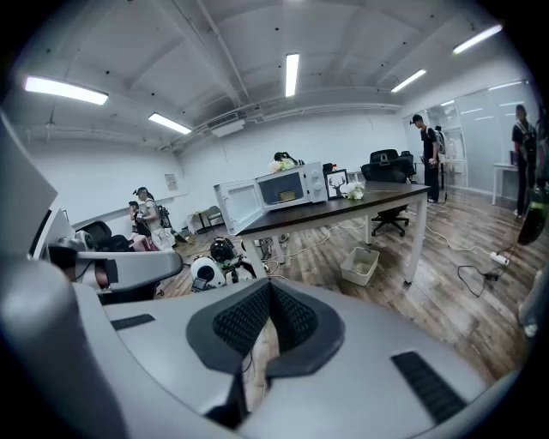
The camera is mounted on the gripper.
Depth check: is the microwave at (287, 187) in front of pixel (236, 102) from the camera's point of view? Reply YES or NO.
YES

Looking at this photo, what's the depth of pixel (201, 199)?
Looks like 4.43 metres.

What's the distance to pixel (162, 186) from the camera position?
It's about 3.31 metres away.

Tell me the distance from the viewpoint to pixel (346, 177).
Looks like 0.81 metres.

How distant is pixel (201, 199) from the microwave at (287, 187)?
The distance is about 4.49 metres.

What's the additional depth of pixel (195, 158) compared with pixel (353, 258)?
2.83 metres more distance.

